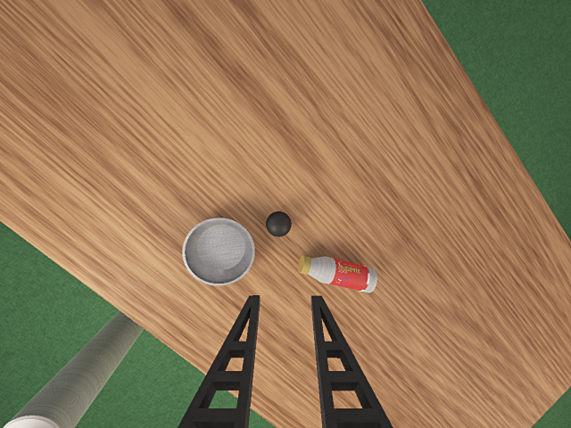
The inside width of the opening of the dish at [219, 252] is 104 millimetres.
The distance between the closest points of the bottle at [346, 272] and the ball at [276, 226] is 50 millimetres.
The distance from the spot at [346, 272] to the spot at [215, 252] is 225 millimetres.
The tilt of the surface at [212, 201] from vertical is 90°.
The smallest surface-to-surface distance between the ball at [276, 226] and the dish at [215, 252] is 28 millimetres.
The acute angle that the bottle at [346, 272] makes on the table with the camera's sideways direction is 16°.
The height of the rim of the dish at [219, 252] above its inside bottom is 28 millimetres.
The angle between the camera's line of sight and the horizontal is 78°.
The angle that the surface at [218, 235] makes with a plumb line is 90°.
